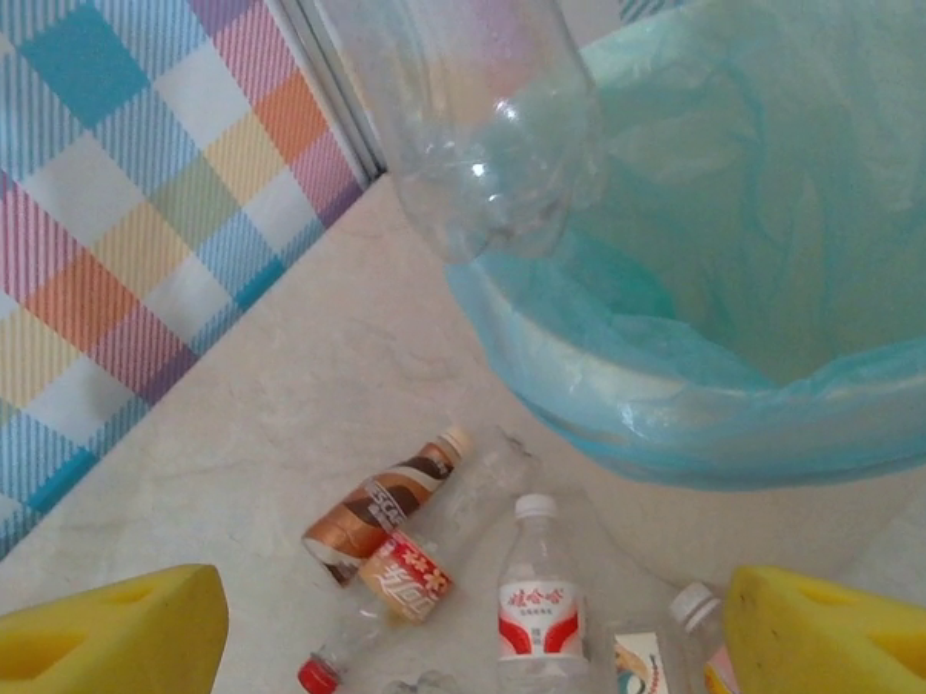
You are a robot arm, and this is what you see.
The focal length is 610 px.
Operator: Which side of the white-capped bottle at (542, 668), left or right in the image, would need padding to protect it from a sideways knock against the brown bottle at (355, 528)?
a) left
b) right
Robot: a)
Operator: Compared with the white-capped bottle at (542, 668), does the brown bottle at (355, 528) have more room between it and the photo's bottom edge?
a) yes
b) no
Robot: a)
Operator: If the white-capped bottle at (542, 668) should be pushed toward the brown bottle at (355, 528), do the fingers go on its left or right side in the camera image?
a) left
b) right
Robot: b)
